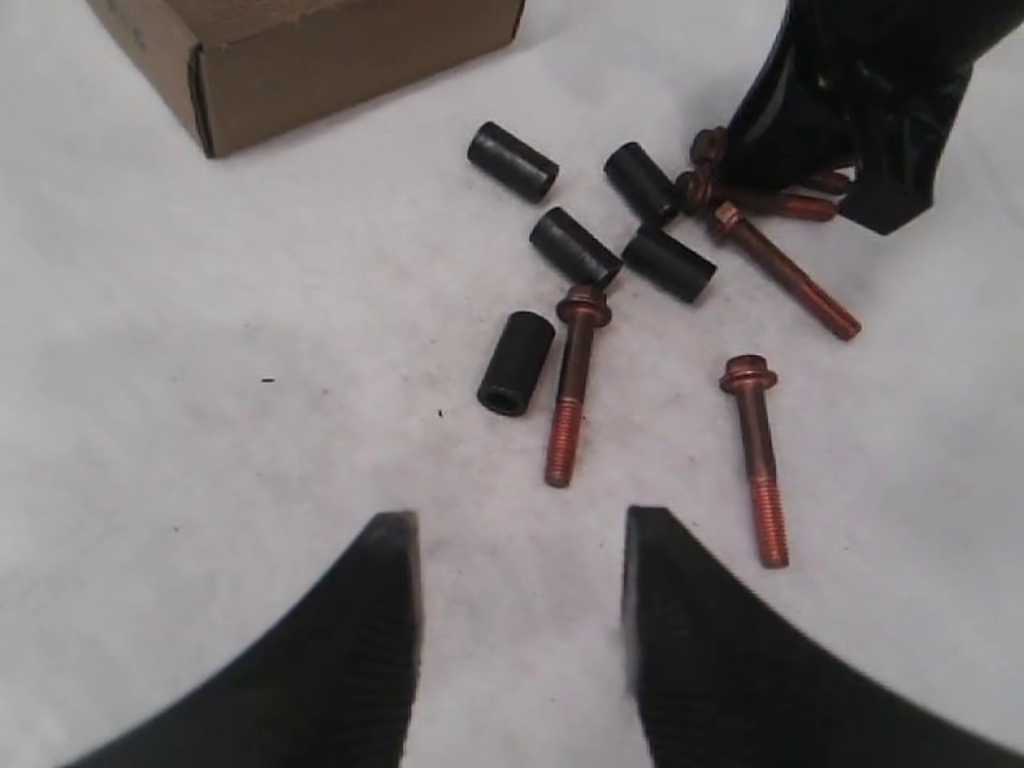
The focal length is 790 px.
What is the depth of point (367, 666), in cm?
8.6
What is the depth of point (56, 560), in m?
0.216
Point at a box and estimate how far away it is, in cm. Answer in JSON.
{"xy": [247, 71], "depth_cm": 26.9}
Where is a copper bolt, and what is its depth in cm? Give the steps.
Location: (584, 311)
Endpoints: (573, 469), (586, 287)
Span in the image = sqrt((586 - 573)**2 + (469 - 287)**2) = 182 px
Real span ~ 6.5 cm
Depth = focal length * real span / span in the image = 790 * 6.5 / 182 = 28.2 cm
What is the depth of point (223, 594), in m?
0.221
